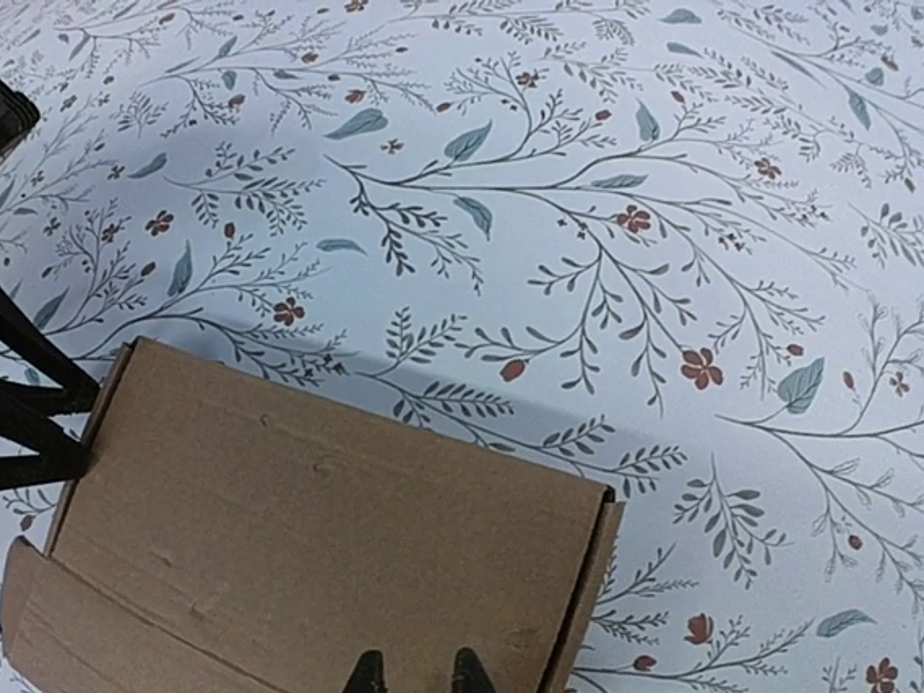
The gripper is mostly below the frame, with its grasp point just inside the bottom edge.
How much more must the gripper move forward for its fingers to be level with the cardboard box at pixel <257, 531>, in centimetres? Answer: 6.6 cm
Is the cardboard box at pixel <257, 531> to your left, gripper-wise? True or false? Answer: true
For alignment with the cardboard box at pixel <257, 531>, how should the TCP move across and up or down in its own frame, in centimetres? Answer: 4.7 cm left, then 2.1 cm down
